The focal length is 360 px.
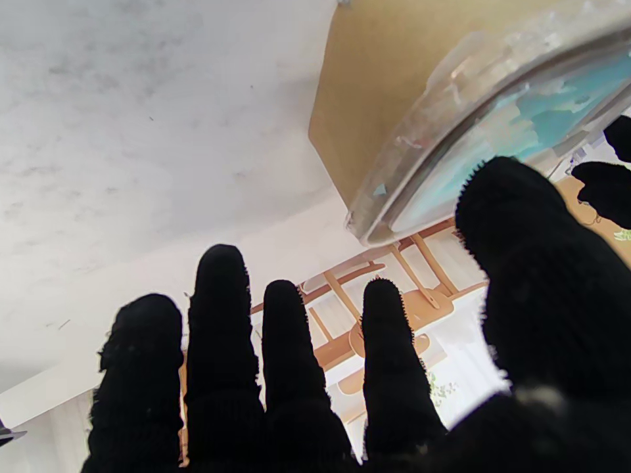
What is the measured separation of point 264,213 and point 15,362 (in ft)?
0.576

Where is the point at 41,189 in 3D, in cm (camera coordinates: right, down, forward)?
(-9.1, -1.6, 12.3)

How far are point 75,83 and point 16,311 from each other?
0.440 ft

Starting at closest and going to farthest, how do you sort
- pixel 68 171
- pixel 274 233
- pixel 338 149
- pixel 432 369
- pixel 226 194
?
pixel 68 171 → pixel 338 149 → pixel 226 194 → pixel 274 233 → pixel 432 369

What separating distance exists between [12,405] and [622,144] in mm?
480

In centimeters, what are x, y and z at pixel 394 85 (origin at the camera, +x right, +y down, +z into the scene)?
(2.5, -4.7, 11.2)

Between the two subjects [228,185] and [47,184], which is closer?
[47,184]

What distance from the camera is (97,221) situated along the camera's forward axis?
15.1 cm

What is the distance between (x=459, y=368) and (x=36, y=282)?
1.608 ft

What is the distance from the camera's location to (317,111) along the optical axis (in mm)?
158

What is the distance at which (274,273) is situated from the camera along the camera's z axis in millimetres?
338

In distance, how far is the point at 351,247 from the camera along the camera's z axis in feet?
1.347

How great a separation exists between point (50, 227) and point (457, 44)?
0.154 metres

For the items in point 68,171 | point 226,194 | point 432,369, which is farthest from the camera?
point 432,369

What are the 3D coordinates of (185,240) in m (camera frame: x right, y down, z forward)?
(-0.071, 0.002, 0.201)

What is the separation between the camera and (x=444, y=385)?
1.560ft

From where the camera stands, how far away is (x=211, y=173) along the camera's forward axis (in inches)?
6.40

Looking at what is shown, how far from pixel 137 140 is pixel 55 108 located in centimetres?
2.6

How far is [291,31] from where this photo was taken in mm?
119

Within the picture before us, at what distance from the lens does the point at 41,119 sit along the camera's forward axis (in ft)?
0.335

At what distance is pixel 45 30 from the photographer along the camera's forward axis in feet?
0.278

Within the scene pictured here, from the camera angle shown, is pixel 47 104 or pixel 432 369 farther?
pixel 432 369

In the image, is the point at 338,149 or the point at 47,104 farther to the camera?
the point at 338,149
